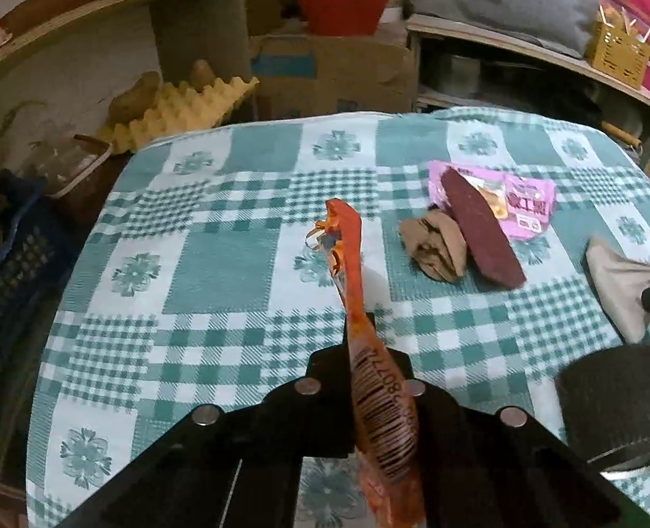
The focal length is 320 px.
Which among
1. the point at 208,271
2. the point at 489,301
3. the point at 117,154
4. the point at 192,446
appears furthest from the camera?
the point at 117,154

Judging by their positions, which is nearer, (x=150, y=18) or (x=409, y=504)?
(x=409, y=504)

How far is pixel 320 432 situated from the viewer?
0.075 meters

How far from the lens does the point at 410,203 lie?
0.262 meters

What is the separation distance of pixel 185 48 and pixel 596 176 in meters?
0.829

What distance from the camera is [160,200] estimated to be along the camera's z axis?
28.5 cm

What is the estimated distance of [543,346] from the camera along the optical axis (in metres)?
0.170

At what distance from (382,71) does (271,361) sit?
0.578 meters

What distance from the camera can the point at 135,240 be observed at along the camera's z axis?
0.836 feet

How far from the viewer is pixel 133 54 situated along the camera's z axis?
1.757 ft

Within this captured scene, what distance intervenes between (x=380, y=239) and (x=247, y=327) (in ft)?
0.378

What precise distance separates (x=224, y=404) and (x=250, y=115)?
0.681 metres

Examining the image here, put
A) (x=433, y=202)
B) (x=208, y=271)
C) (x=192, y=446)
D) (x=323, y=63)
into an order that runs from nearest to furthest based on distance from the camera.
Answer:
(x=192, y=446) < (x=208, y=271) < (x=433, y=202) < (x=323, y=63)

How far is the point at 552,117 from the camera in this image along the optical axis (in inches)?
25.46

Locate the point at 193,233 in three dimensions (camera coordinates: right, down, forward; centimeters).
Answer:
(-11.0, -2.4, 25.4)

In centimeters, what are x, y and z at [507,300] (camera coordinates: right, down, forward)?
(12.4, 2.7, 19.6)

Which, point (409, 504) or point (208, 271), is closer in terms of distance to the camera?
point (409, 504)

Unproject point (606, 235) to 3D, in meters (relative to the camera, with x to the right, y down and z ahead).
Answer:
(0.268, -0.023, 0.224)

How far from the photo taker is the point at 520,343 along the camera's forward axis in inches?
6.89

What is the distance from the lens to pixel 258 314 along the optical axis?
0.205 metres

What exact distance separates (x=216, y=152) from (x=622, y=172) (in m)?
0.519

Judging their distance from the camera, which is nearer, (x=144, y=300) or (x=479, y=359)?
(x=479, y=359)

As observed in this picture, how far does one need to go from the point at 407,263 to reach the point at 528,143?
255 millimetres
